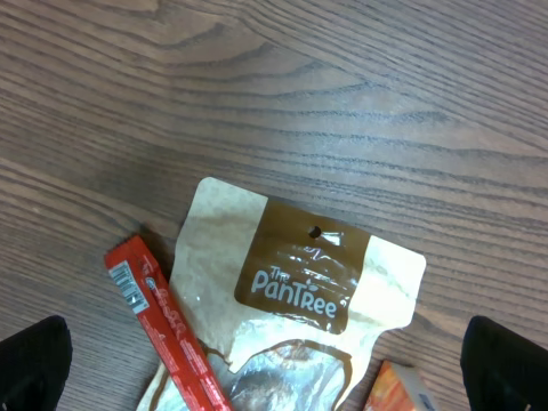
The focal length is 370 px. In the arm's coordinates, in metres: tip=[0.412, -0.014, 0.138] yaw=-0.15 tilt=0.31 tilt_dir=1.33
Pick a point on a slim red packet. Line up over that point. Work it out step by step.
Slim red packet: pixel (136, 274)
Going straight down, the gripper lands at: (252, 231)
Gap right in the picture ≈ -0.071 m
Gap up in the picture ≈ -0.027 m
Picture right, in the arm's axes = (cos(yaw), sin(yaw)) = (cos(-0.15), sin(-0.15)) = (0.989, -0.149)
Picture up, in the arm's axes = (-sin(yaw), cos(yaw)) = (0.149, 0.989)
Move = gap right · picture right + gap up · picture up = -0.071 · (0.989, -0.149) + (-0.027) · (0.149, 0.989) = (-0.074, -0.016) m
New position = tip + move = (0.412, -0.014) + (-0.074, -0.016) = (0.338, -0.030) m
Distance to move = √((-0.074)² + (-0.016)²) = 0.076 m
Lined up before the move (within 0.02 m)? 0.076 ≥ 0.02, so no
